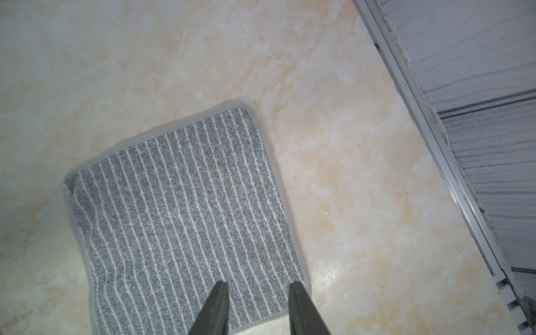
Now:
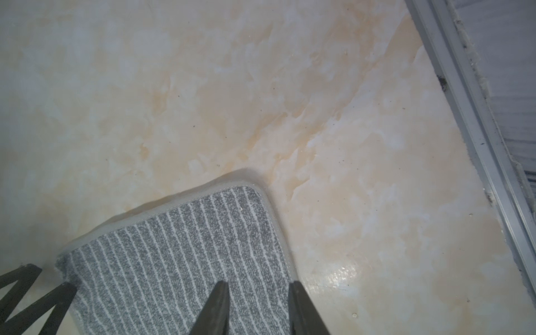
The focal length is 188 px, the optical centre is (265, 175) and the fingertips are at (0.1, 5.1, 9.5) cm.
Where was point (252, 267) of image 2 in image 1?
[245, 174]
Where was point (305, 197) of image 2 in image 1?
[286, 118]
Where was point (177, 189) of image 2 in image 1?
[184, 114]
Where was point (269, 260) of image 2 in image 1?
[259, 167]
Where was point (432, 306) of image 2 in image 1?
[383, 200]
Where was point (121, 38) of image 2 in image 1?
out of view
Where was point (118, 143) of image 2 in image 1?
[135, 78]
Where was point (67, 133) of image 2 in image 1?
[89, 69]
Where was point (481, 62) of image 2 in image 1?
[400, 39]
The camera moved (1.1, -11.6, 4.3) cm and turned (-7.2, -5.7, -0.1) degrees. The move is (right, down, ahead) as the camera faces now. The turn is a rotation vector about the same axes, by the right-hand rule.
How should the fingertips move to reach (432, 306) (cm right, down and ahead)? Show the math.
In image 1: (383, 200)
Lens distortion: small
Corrected for the turn = (383, 200) rotated by (7.2, 5.7, 0.1) degrees = (410, 177)
Disparity in y = 177 - 306 = -129 px
Pixels from centre = 177 - 175 = 2 px
Depth = (focal length * move down - pixels from centre * move ahead) / disparity = (188 * (-11.6) - 2 * 4.3) / (-129) = (-2180.8 - 8.6) / (-129) = -2189.4 / (-129) = 17.0 cm
Right of the camera: about 15.2 cm
Down from the camera: about 11.0 cm
Offset = (right, down, depth) - fingertips = (15.2, 11.0, 17.0) - (0.1, 5.1, 9.5) = (15.1, 5.9, 7.5) cm
Between the fingers? no
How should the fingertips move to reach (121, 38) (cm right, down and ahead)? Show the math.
In image 1: out of view, so can't triangulate
Depth: about 18.5 cm
Right of the camera: about -14.2 cm
Down from the camera: about -12.7 cm
Offset = (right, down, depth) - fingertips = (-14.2, -12.7, 18.5) - (0.1, 5.1, 9.5) = (-14.3, -17.8, 9.0) cm
Between the fingers? no
